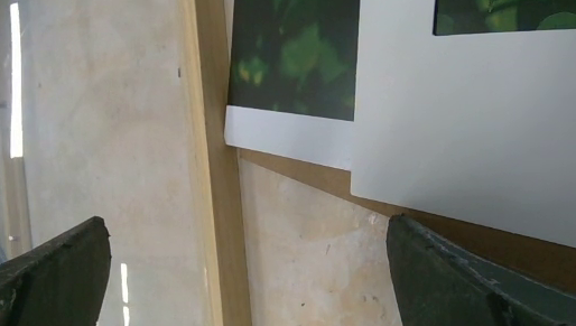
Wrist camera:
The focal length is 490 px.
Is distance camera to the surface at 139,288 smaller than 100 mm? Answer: No.
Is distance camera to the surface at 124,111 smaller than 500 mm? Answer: Yes.
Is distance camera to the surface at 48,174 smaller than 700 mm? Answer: Yes.
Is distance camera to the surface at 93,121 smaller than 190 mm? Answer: No.
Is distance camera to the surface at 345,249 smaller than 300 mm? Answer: Yes.
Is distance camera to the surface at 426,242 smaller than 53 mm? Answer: No.
